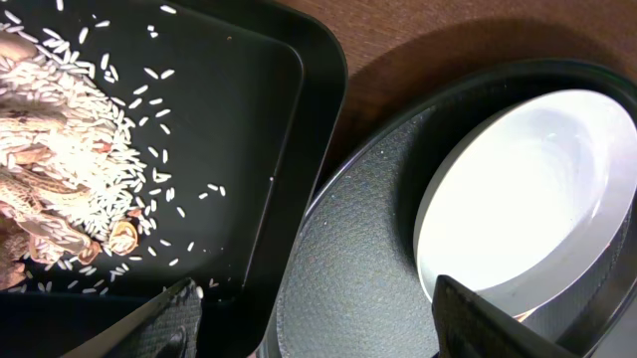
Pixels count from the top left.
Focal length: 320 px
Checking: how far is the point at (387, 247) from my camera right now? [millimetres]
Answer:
Looks like 230 mm.
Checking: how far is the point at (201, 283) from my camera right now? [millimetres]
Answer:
Looks like 199 mm.
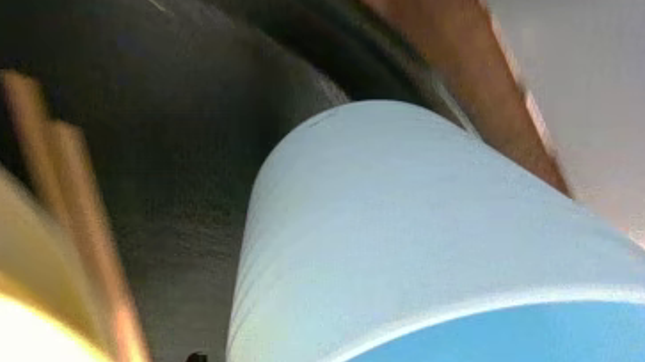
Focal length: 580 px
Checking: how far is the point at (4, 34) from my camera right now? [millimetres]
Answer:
Looks like 121 mm.
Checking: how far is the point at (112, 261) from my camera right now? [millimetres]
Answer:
Looks like 143 mm.
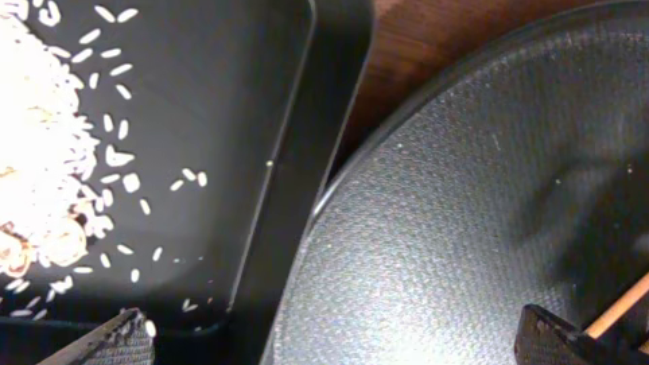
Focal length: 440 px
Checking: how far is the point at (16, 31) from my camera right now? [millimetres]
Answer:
Looks like 144 mm.
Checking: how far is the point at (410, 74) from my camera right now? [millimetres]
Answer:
Looks like 189 mm.
